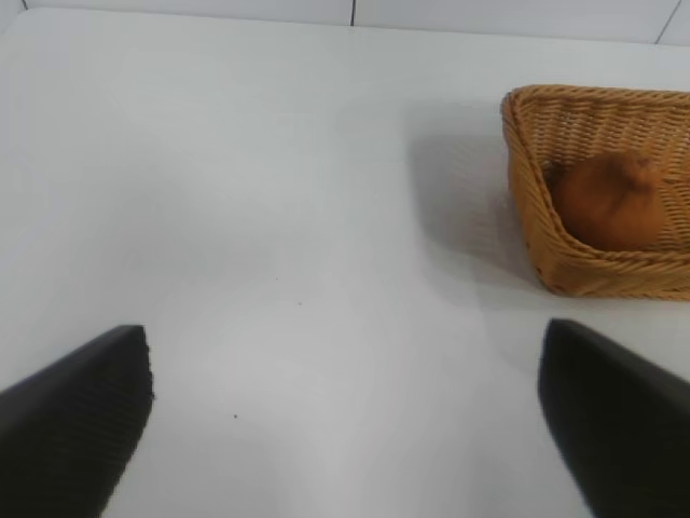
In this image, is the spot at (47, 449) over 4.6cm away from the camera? yes
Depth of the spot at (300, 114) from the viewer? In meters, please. The camera is 0.561m from the spot at (300, 114).
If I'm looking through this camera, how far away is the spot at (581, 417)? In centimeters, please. Depth: 10.7cm.
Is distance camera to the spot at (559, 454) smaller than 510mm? yes
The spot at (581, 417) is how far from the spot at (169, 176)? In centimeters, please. ~44.8cm
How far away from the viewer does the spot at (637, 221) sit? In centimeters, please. 41.1cm or so.
